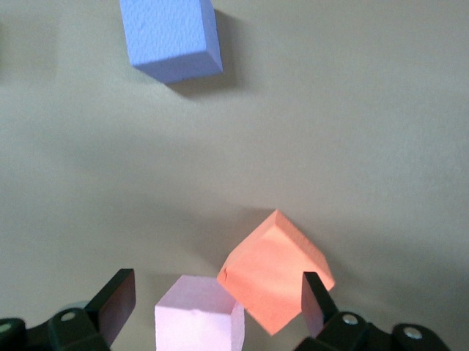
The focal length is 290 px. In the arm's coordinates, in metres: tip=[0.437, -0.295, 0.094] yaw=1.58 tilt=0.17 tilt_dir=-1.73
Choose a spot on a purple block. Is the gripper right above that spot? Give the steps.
Purple block: at (199, 317)
Where the gripper would land: (233, 259)
Gap right in the image ≈ -0.027 m
Gap up in the image ≈ -0.047 m
Image right, in the arm's axes = (cos(yaw), sin(yaw)) = (cos(1.58), sin(1.58)) = (-0.009, 1.000)
Image up, in the arm's axes = (-sin(yaw), cos(yaw)) = (-1.000, -0.009)
Move = gap right × image right + gap up × image up = -0.027 × (-0.009, 1.000) + (-0.047) × (-1.000, -0.009) = (0.047, -0.027) m
Goal = tip + move = (0.437, -0.295) + (0.047, -0.027) = (0.484, -0.322) m
Distance to move = √(0.047² + (-0.027)²) = 0.054 m
Lined up (within 0.02 m)? 0.054 ≥ 0.02, so no
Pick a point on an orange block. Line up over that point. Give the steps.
Orange block: at (261, 273)
Where the gripper would land: (233, 259)
Gap right in the image ≈ 0.020 m
Gap up in the image ≈ -0.009 m
Image right, in the arm's axes = (cos(yaw), sin(yaw)) = (cos(1.58), sin(1.58)) = (-0.009, 1.000)
Image up, in the arm's axes = (-sin(yaw), cos(yaw)) = (-1.000, -0.009)
Move = gap right × image right + gap up × image up = 0.020 × (-0.009, 1.000) + (-0.009) × (-1.000, -0.009) = (0.009, 0.020) m
Goal = tip + move = (0.437, -0.295) + (0.009, 0.020) = (0.446, -0.275) m
Distance to move = √(0.009² + 0.020²) = 0.022 m
Already lined up (within 0.02 m)? 0.022 ≥ 0.02, so no
